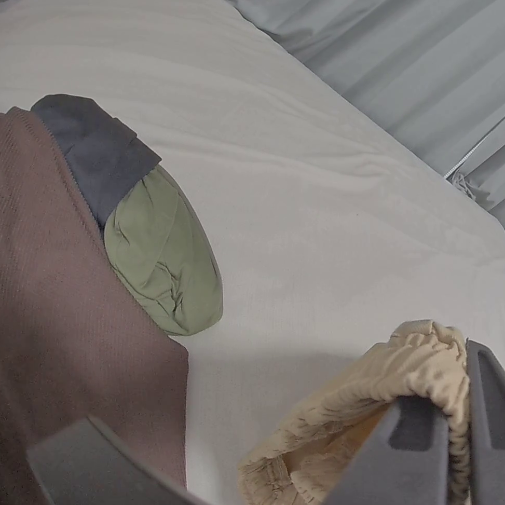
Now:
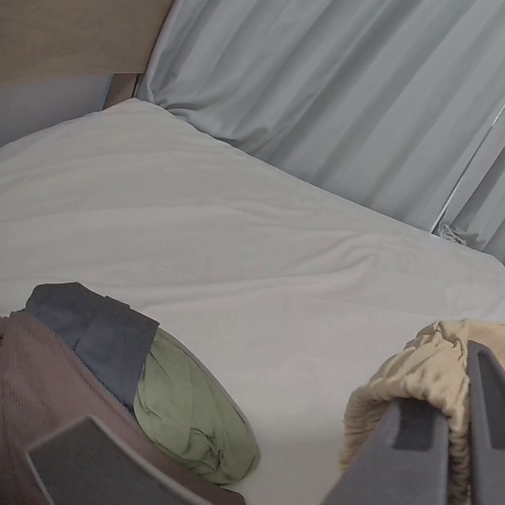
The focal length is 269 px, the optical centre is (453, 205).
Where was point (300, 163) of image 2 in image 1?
[336, 74]
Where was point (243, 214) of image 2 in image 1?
[271, 98]
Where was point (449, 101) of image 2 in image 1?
[499, 53]
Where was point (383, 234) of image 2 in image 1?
[400, 162]
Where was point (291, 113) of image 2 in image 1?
[340, 22]
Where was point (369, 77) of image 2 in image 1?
[427, 6]
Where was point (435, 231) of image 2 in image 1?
[449, 178]
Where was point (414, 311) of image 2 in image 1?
[413, 236]
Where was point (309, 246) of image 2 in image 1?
[327, 145]
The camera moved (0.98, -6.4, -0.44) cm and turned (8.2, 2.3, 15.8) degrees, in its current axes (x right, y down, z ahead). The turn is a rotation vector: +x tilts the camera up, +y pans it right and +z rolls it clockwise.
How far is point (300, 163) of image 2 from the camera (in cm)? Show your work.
Match in image 1: (336, 74)
Lens distortion: too large to triangulate
Depth: about 97.8 cm
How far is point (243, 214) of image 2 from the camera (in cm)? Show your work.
Match in image 1: (271, 98)
Lens distortion: too large to triangulate
Depth: about 51.2 cm
